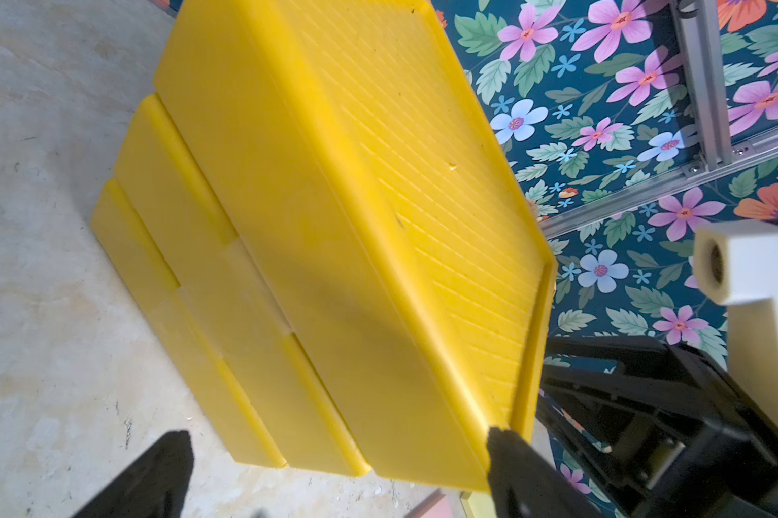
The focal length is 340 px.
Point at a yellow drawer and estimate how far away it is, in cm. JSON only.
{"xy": [116, 224], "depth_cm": 21.5}
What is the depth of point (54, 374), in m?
0.215
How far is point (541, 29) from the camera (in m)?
0.436
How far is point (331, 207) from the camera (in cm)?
11.0
